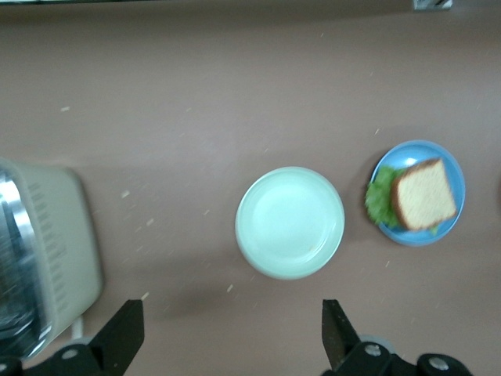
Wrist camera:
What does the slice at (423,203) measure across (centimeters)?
10.7
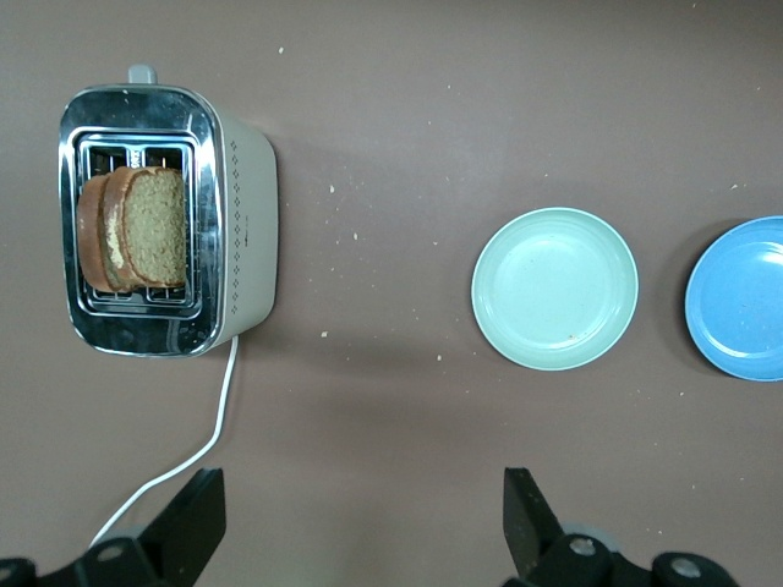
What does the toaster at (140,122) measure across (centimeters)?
21.3
